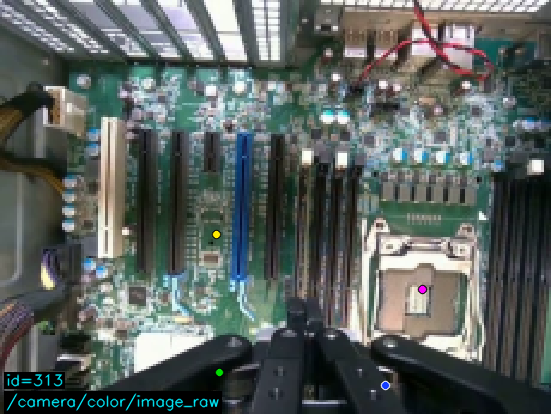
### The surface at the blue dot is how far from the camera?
Approx. 7.8cm

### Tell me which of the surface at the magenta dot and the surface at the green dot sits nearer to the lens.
The surface at the green dot

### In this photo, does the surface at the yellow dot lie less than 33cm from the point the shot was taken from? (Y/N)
Y

